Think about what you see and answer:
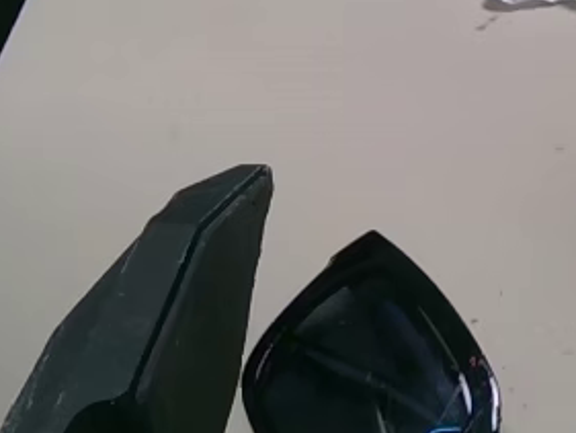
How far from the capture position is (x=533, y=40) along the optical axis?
311 millimetres

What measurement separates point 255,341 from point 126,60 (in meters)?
0.125

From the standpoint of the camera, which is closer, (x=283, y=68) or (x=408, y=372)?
(x=408, y=372)

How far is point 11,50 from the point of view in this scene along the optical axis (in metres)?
0.283

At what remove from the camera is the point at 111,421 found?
83 millimetres

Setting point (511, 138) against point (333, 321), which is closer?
point (333, 321)

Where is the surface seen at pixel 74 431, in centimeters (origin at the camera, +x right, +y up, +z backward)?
(-1.9, -2.0, -8.0)

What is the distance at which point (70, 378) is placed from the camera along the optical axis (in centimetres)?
8.4

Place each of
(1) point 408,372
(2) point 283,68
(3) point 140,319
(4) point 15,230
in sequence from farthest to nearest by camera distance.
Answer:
1. (2) point 283,68
2. (4) point 15,230
3. (1) point 408,372
4. (3) point 140,319

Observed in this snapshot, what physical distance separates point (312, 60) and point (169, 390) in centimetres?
21.8

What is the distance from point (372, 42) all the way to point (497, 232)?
104 millimetres

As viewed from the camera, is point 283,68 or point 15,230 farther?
point 283,68

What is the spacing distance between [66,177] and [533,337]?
13.9 cm

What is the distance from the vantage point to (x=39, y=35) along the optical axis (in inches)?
11.44

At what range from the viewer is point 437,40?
30.7cm

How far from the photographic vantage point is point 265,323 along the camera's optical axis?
0.691 ft

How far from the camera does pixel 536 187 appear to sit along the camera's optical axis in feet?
0.821

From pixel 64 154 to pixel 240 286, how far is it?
152 millimetres

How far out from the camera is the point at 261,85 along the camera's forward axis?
281 millimetres

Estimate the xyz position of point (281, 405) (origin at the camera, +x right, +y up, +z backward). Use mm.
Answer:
(-1, -42, -191)

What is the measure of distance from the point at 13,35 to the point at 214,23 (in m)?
0.070

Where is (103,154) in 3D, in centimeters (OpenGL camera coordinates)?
(-5.4, 1.9, -25.1)

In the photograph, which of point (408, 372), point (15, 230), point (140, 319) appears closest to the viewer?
point (140, 319)
